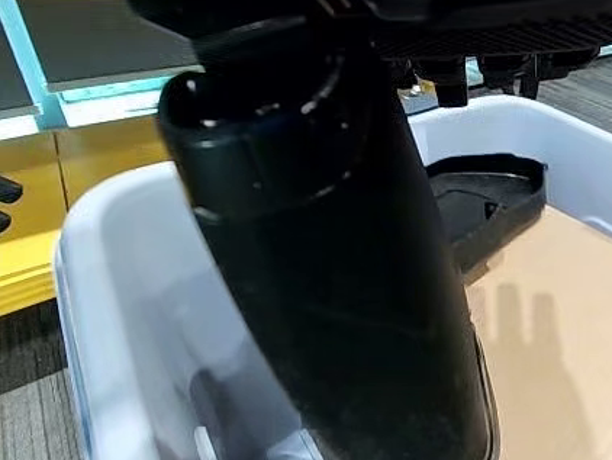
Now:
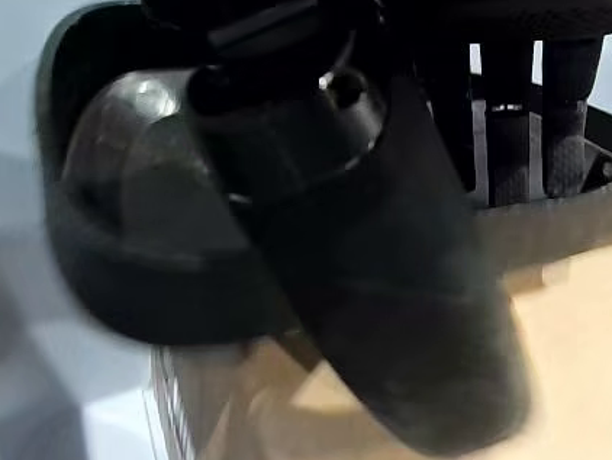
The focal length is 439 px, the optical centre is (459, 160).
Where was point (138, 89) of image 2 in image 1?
hidden
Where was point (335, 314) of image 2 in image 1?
on the gripper
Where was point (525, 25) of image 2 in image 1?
on the gripper
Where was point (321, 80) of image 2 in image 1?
moved
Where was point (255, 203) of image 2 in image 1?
on the gripper
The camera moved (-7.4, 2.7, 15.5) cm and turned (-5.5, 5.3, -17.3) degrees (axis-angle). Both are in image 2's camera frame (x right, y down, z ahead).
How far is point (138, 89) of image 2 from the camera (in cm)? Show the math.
In image 1: hidden, so can't triangulate
Depth ≈ 14.3 cm
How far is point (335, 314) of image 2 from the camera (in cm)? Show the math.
In image 1: it moves with the camera, so can't triangulate
Depth ≈ 7.3 cm
